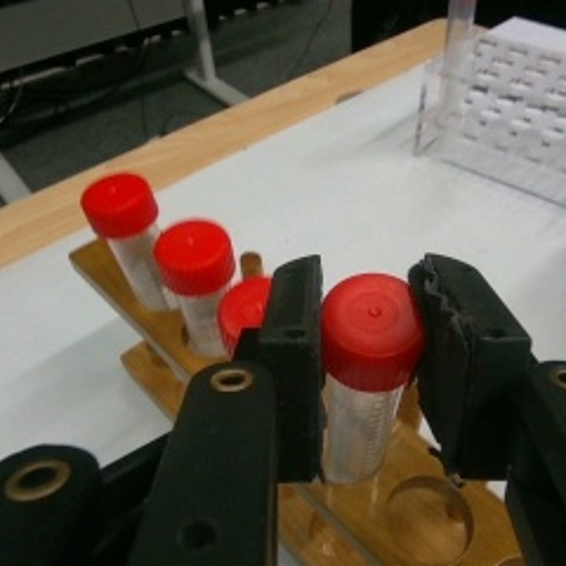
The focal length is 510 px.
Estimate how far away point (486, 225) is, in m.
0.345
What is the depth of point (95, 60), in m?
2.001
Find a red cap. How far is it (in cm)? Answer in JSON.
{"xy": [373, 336], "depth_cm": 8.2}
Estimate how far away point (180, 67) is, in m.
1.954
